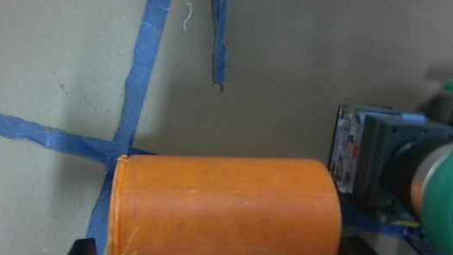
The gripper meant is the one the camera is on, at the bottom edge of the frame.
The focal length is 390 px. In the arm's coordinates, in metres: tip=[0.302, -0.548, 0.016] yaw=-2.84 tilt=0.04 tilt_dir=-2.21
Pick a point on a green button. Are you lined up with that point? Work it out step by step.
Green button: pixel (438, 195)
Where the gripper would land: (213, 245)
Gap right in the picture ~ 0.053 m
Gap up in the picture ~ 0.037 m
Picture right, in the arm's axes = (cos(yaw), sin(yaw)) = (cos(-2.84), sin(-2.84)) = (-0.955, -0.297)
Picture up, in the arm's axes = (-sin(yaw), cos(yaw)) = (0.297, -0.955)
Move = gap right * picture right + gap up * picture up = 0.053 * (-0.955, -0.297) + 0.037 * (0.297, -0.955) = (-0.040, -0.051) m
New position = tip + move = (0.302, -0.548) + (-0.040, -0.051) = (0.262, -0.599) m
Distance to move = sqrt((-0.040)**2 + (-0.051)**2) = 0.065 m
Lined up (within 0.02 m)? 0.065 >= 0.02, so no
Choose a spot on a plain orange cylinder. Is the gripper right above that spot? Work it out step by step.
Plain orange cylinder: pixel (223, 215)
Where the gripper would land: (213, 245)
Gap right in the picture ~ 0.002 m
Gap up in the picture ~ 0.020 m
Picture right, in the arm's axes = (cos(yaw), sin(yaw)) = (cos(-2.84), sin(-2.84)) = (-0.955, -0.297)
Picture up, in the arm's axes = (-sin(yaw), cos(yaw)) = (0.297, -0.955)
Move = gap right * picture right + gap up * picture up = 0.002 * (-0.955, -0.297) + 0.020 * (0.297, -0.955) = (0.004, -0.020) m
New position = tip + move = (0.302, -0.548) + (0.004, -0.020) = (0.306, -0.568) m
Distance to move = sqrt(0.004**2 + (-0.020)**2) = 0.02040 m
Lined up (within 0.02 m)? 0.02040 >= 0.02, so no
